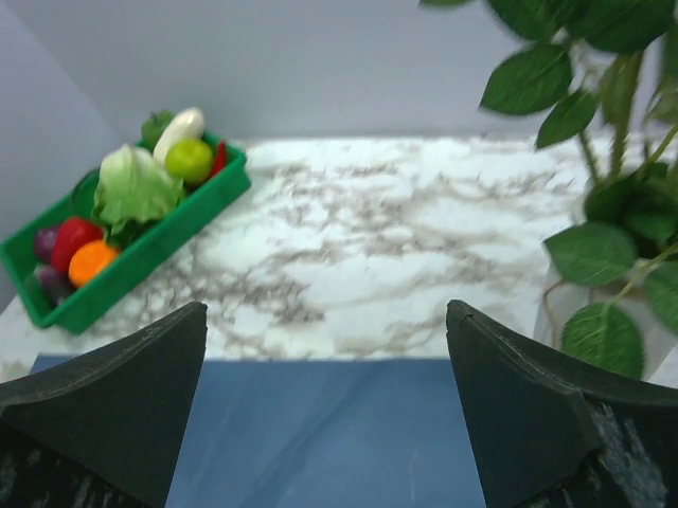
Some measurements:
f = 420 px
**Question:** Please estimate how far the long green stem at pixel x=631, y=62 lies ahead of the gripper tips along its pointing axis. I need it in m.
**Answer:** 0.095 metres

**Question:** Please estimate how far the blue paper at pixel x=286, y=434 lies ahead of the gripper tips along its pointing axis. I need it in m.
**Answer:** 0.054 metres

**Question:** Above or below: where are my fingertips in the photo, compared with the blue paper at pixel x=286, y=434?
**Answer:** above

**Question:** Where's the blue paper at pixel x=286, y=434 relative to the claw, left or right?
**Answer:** left

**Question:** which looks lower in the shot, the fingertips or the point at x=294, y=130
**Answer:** the fingertips

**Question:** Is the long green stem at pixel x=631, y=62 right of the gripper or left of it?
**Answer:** right

